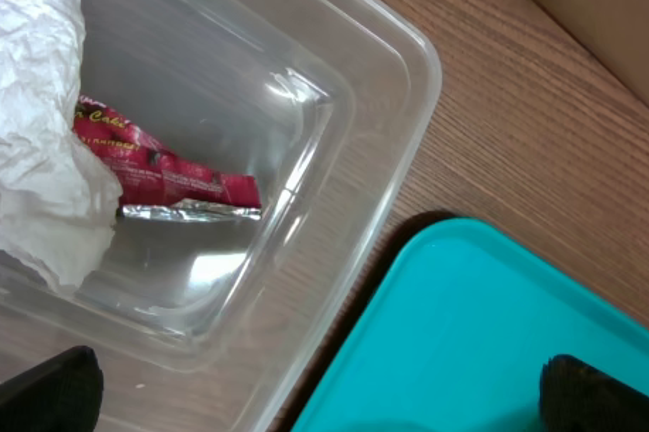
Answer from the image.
> Splitting the image down the middle and listing items per half, on which half's list, left or right, does the teal tray at 427,393 not appear?
Left
> Would nudging the camera leftward bring the teal tray at 427,393 closer to the middle of the view?
No
> Sweeping sideways from the photo's centre, which direction gets you to the red sauce packet at 175,191 before you hit the edge, left or right?
Left
> Want the red sauce packet at 175,191 closer to the image centre? Push it from which side, left or right?
Left
